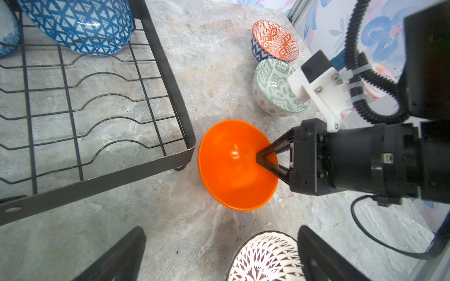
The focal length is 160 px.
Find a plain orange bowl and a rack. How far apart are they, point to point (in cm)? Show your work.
Plain orange bowl: at (238, 182), depth ≈ 22.6 cm
Rack: at (54, 179), depth ≈ 18.4 cm
Difference in the image plane ≈ 22.1 cm
Depth difference = 22.6 - 18.4 = 4.2 cm
Total distance = √(difference in the image plane² + depth difference²) = √(22.1² + 4.2²) = 22.5 cm
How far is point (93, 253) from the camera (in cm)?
17.1
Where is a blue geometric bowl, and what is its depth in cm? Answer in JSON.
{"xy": [91, 25], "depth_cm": 25.3}
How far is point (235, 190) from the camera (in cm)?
21.7
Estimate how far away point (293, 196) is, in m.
0.27
